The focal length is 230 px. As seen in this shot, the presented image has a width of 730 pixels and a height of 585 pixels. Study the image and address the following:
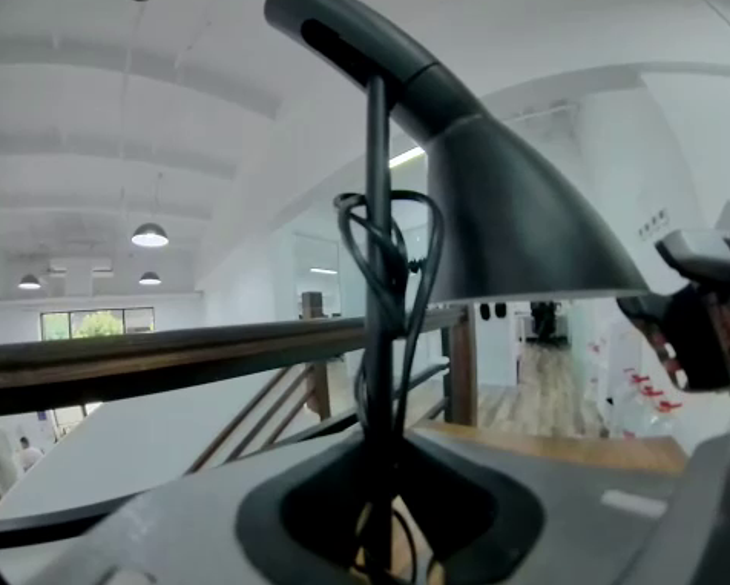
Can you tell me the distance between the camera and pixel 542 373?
280.0 cm

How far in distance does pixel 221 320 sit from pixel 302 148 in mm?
3849

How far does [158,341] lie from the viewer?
242 mm

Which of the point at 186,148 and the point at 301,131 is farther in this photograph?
the point at 186,148

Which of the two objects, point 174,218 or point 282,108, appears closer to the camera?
point 282,108

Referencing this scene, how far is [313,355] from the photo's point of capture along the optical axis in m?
0.417

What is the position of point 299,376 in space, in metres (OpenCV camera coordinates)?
(-0.598, 0.760, 1.979)

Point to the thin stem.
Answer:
(376, 283)

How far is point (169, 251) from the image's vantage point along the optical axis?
15.729ft

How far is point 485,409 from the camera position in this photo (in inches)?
82.29

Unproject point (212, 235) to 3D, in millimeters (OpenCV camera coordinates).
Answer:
(-3093, -1203, 4246)

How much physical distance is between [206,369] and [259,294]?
3220mm

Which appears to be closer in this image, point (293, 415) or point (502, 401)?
point (293, 415)

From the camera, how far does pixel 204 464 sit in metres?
1.144

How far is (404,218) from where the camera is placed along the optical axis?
3603mm

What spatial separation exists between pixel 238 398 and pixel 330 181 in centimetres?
193.1

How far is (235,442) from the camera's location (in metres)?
1.403

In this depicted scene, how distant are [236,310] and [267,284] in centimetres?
125.0
